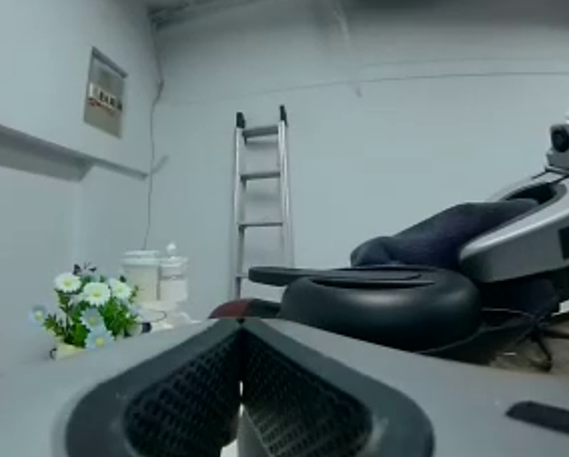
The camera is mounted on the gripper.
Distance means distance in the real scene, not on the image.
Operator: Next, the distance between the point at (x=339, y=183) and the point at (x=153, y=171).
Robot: 1.55 m
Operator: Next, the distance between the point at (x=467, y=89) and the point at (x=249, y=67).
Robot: 1.90 m
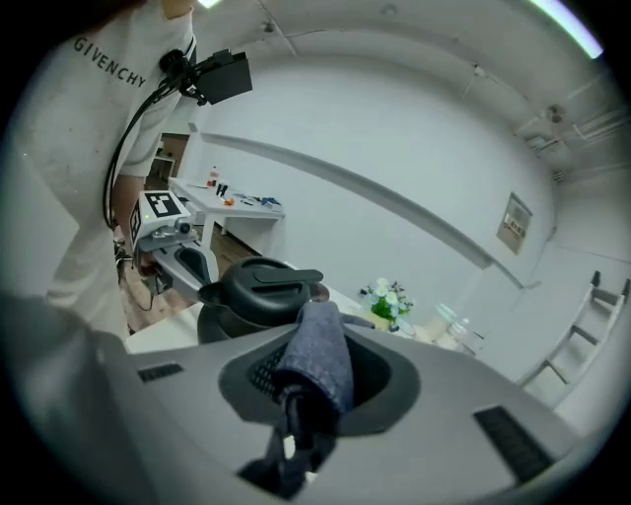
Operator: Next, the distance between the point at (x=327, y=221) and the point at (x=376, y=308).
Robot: 1.32 m
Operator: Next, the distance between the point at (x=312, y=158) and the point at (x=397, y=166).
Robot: 0.89 m
